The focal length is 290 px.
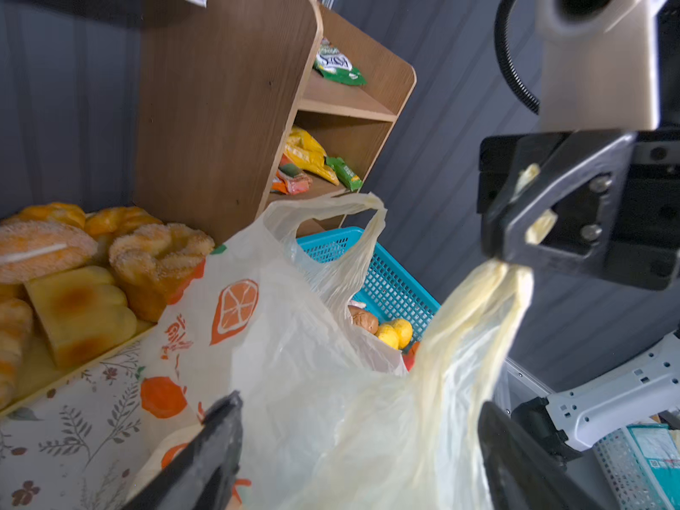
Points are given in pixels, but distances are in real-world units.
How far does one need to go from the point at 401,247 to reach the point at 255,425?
645 mm

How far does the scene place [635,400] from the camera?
1.121 feet

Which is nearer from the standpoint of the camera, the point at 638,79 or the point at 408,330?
the point at 638,79

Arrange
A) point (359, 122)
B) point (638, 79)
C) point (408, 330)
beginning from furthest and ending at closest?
point (359, 122), point (408, 330), point (638, 79)

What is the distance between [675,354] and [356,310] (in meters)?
0.432

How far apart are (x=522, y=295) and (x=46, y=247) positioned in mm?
461

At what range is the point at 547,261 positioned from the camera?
4.81 inches

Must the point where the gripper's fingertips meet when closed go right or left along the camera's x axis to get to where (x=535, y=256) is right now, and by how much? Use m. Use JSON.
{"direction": "right", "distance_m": 0.079}

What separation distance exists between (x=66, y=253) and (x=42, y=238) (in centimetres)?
2.5

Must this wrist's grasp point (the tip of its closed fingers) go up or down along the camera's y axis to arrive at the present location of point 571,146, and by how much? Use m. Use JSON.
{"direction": "up", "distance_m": 0.096}

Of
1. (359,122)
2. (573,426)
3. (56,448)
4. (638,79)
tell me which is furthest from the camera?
(359,122)

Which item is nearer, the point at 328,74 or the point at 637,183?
the point at 637,183

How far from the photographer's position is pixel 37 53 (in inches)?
13.23

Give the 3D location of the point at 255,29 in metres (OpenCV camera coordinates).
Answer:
(-0.089, -0.225, 0.311)

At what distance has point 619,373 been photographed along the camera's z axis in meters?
0.364

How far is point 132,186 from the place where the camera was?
1.741ft

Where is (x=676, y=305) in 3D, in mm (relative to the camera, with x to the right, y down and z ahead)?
(695, 97, 543)

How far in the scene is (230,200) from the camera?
41.1 centimetres

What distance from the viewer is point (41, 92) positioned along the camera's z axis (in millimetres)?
358

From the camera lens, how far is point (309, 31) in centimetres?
28.1

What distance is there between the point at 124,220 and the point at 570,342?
3.122 ft

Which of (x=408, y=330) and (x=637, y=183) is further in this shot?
(x=408, y=330)

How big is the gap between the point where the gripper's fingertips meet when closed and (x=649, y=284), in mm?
148

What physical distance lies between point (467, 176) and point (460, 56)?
221mm

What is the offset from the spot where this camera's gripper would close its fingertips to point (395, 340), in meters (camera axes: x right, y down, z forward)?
(0.098, 0.094, 0.422)

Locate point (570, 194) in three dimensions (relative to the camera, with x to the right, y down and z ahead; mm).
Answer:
(108, -26, 127)

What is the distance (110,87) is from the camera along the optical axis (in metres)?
0.412
